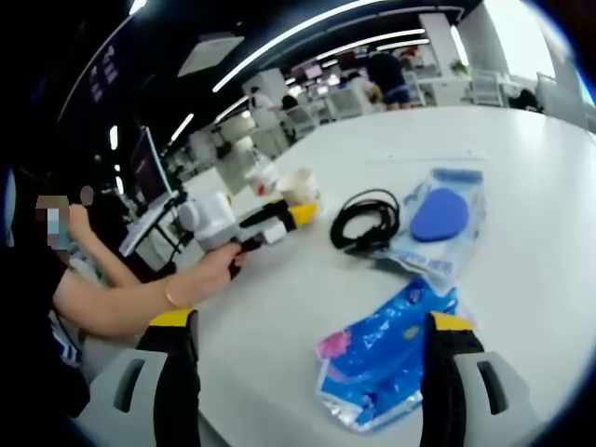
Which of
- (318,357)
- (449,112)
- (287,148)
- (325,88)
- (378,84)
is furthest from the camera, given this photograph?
(287,148)

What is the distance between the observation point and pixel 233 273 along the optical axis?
288 mm

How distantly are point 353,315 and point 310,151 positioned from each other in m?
0.643

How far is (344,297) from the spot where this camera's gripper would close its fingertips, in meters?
0.092

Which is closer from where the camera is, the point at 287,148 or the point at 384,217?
the point at 384,217

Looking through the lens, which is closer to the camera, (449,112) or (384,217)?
(384,217)

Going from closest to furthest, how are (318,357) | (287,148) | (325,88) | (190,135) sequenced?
(318,357), (325,88), (287,148), (190,135)

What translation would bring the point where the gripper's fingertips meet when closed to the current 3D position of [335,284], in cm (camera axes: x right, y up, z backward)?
(2.2, -1.4, -10.3)

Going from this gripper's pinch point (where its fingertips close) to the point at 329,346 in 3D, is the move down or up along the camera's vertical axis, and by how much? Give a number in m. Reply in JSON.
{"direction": "down", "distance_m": 0.060}

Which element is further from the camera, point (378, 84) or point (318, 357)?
point (378, 84)

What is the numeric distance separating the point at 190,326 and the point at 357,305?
0.168 m

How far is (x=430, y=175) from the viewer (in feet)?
0.936

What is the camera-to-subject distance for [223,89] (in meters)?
4.080

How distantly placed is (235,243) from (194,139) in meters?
5.808

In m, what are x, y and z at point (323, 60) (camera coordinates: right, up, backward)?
(0.295, 3.200, -2.799)

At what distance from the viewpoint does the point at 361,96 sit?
6.694 ft

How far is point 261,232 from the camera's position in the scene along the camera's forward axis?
261 millimetres

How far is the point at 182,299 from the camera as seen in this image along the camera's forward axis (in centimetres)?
21.2

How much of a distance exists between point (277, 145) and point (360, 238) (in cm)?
377.4

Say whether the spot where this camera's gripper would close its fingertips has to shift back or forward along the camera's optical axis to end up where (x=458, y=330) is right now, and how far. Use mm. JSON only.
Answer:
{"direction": "back", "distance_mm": 62}

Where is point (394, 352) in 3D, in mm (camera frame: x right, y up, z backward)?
(67, -99, -121)

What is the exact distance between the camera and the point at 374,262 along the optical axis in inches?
9.06

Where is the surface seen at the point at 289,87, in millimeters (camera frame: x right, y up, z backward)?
(-540, 3945, -4537)

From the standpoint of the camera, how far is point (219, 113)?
4386mm

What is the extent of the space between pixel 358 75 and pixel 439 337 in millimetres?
2922

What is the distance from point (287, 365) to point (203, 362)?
0.136 m

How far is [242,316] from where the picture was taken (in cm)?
24.6
